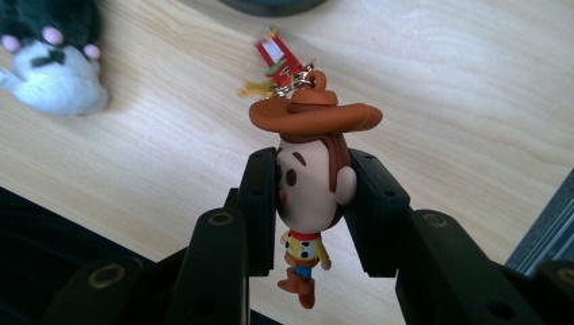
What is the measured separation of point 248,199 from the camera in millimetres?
78

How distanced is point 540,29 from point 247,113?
0.764 feet

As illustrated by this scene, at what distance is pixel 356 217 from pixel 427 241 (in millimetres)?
28

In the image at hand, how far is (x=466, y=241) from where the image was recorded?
0.212ft

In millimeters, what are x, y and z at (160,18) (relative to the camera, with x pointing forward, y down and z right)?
(234, -117, -101)

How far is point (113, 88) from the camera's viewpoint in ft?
0.809

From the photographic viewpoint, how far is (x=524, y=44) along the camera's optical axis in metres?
0.222

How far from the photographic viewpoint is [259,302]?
0.899 ft

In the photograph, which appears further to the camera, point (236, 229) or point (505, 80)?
point (505, 80)

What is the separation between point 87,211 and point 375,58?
285mm

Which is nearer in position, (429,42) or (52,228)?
(429,42)

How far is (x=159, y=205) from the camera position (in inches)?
10.33

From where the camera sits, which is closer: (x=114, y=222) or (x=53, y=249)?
(x=114, y=222)

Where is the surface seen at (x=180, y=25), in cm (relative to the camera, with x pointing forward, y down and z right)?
(23.4, -11.1, -8.4)

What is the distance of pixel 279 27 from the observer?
230 mm

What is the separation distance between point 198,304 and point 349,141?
0.209 metres

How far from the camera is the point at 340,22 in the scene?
22.7cm
